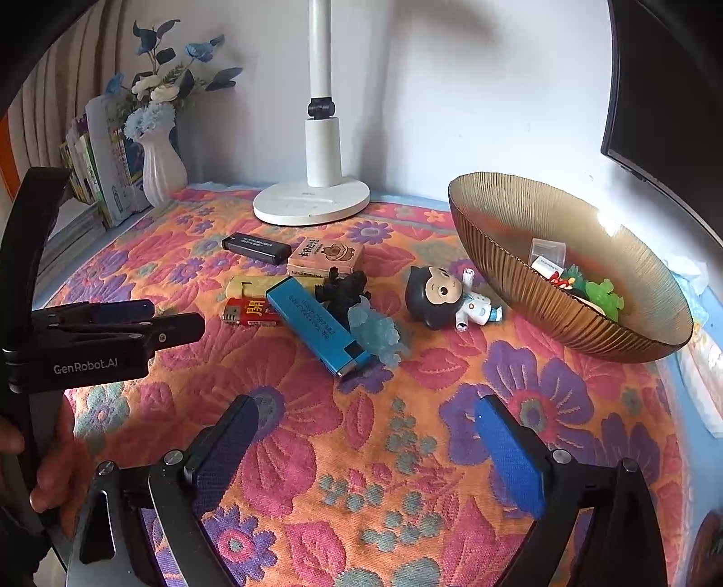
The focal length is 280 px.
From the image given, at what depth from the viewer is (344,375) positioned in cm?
15.6

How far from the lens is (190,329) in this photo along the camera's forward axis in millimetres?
147

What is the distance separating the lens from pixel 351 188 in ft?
1.136

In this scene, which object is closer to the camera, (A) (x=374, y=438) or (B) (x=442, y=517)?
(B) (x=442, y=517)

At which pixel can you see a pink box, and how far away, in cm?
(326,257), 21.9 cm

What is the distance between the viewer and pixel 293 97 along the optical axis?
338mm

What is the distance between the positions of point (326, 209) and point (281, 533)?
0.305m

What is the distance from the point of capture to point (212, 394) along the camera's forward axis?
14.8 cm

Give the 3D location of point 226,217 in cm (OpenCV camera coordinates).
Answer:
(-18.3, -13.6, 31.9)

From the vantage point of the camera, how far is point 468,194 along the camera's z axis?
24.7 centimetres

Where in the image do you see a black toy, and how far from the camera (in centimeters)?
(343, 288), 19.5 centimeters

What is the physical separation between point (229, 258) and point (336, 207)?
5.24 inches

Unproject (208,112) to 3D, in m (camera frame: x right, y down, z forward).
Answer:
(-0.317, -0.419, 0.378)

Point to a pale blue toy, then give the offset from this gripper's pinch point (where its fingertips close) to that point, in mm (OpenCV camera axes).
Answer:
(377, 331), offset (7, -30, 30)

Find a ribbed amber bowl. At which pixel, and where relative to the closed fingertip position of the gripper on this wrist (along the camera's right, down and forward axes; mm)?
(520, 288), offset (91, -55, 16)

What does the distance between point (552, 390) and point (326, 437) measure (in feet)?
0.483

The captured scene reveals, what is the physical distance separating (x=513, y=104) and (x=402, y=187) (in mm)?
224

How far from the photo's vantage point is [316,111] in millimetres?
282

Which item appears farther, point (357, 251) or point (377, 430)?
point (357, 251)

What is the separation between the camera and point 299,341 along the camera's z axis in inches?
7.13

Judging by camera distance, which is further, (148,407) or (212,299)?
(212,299)

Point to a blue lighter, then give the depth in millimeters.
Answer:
(316,323), 170 millimeters

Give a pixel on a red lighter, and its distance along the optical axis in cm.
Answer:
(248, 312), 18.6 cm
